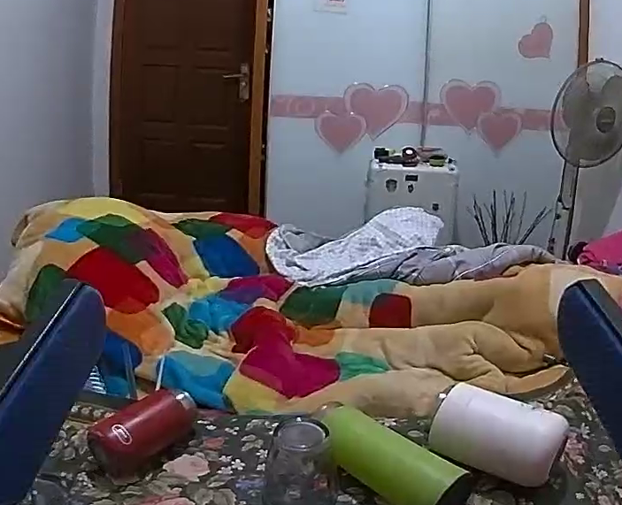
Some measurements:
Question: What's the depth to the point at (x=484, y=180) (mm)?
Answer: 2404

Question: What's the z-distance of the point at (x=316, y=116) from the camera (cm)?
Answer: 234.5

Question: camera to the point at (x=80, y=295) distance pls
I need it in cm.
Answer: 11.3

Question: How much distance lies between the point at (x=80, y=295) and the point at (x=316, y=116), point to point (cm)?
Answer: 231.5

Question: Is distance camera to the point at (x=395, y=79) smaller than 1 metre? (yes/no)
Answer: no

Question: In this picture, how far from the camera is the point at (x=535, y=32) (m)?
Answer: 2.202

